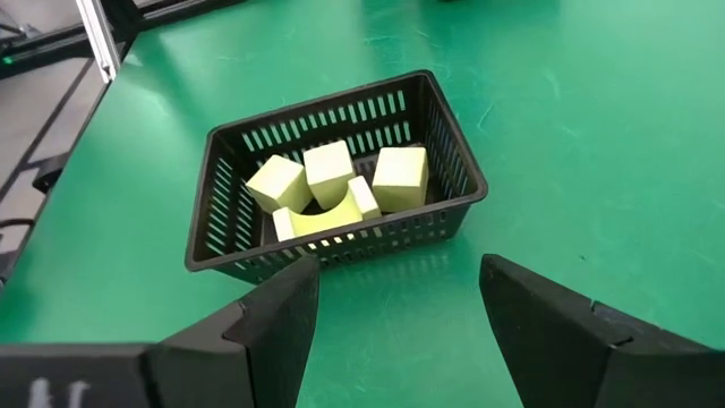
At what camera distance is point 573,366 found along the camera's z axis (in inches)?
2.61

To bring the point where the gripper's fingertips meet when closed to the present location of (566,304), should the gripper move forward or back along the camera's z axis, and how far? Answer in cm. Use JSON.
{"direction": "back", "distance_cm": 3.6}

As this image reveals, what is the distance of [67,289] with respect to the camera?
0.263m

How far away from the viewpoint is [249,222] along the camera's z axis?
0.791 ft

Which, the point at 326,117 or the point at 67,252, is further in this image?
the point at 67,252

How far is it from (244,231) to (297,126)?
0.077m

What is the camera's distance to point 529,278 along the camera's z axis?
0.087m

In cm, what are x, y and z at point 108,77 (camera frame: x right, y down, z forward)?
(-32.7, -16.4, 46.3)

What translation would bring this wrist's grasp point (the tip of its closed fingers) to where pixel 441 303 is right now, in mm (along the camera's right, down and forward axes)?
(30, 33, 90)

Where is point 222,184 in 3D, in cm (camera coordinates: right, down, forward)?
(-8.8, -1.4, 22.7)

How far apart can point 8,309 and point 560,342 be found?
1.165 feet

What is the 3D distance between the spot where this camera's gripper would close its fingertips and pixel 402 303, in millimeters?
101

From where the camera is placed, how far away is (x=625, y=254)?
0.192 m

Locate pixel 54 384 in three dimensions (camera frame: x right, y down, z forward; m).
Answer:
(-0.031, 0.018, 0.036)

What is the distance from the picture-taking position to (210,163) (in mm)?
222

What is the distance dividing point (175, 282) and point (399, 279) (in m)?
0.151

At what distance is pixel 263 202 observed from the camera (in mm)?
236

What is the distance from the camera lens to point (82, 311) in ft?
0.815

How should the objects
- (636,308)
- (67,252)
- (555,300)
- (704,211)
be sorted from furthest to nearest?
1. (67,252)
2. (704,211)
3. (636,308)
4. (555,300)

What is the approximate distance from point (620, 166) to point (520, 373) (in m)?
0.196

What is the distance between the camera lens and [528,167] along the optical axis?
24.0cm

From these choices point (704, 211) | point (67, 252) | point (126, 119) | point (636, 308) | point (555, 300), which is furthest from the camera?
point (126, 119)

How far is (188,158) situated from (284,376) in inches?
11.68

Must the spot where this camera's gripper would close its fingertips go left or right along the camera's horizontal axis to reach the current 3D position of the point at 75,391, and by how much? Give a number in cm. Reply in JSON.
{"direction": "left", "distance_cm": 4.0}

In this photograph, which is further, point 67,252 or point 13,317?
point 67,252

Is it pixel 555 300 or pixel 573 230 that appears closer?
pixel 555 300

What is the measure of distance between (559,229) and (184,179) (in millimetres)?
283
